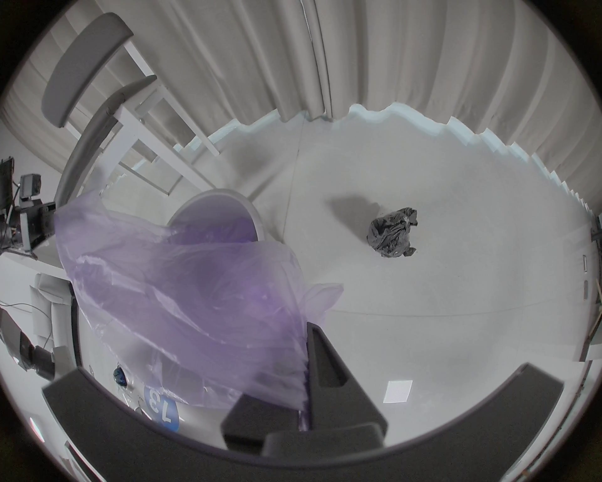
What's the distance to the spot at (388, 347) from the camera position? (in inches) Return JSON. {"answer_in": 12.2}
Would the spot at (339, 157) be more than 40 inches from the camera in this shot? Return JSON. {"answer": false}
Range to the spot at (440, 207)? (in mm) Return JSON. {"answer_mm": 367}
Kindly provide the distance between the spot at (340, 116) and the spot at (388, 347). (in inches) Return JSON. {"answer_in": 28.7}
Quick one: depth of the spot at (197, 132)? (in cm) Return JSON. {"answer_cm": 50.5}
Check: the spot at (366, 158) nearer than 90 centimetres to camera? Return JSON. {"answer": true}
